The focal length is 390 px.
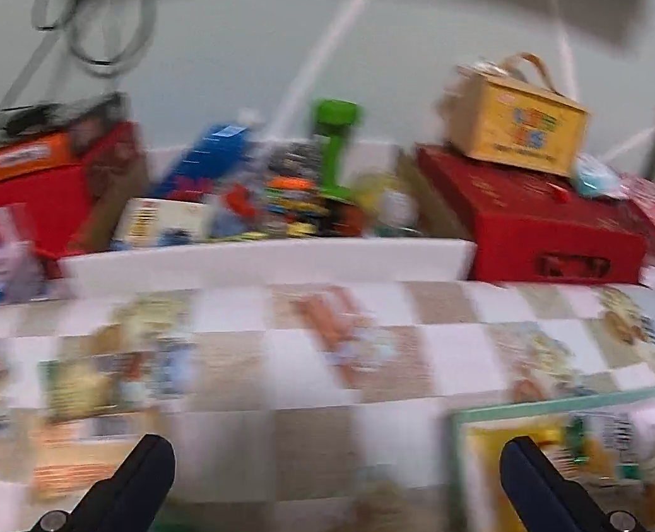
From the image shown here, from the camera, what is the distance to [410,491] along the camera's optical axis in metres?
0.20

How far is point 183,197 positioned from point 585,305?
0.50 metres

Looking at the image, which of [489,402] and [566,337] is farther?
[566,337]

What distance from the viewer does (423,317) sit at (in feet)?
1.04

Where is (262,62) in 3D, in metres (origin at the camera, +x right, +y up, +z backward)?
(-0.096, 0.311, -0.524)

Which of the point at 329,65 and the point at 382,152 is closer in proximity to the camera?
the point at 329,65

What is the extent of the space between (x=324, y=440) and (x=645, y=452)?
0.853 feet

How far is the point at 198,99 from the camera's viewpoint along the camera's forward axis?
54.4 cm

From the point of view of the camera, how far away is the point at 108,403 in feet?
0.73

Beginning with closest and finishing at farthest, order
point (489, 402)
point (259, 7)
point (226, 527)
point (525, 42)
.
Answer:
point (226, 527)
point (489, 402)
point (259, 7)
point (525, 42)

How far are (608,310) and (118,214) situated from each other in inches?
23.71

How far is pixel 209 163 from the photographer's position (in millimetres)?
522

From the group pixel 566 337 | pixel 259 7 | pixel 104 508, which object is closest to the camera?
pixel 104 508

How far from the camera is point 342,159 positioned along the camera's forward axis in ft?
2.00

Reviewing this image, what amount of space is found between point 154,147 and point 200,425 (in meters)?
0.50

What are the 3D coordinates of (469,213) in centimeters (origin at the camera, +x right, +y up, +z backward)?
(16.7, 6.6, -43.6)

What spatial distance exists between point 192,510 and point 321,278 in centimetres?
22.7

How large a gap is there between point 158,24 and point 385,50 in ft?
1.12

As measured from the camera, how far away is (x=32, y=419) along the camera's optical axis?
21.7cm

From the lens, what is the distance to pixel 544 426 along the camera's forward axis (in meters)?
0.21

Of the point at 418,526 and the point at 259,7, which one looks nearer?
the point at 418,526

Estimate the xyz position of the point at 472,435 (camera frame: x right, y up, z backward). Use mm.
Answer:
(90, -102, -210)

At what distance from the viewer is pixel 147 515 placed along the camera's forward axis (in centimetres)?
7.7
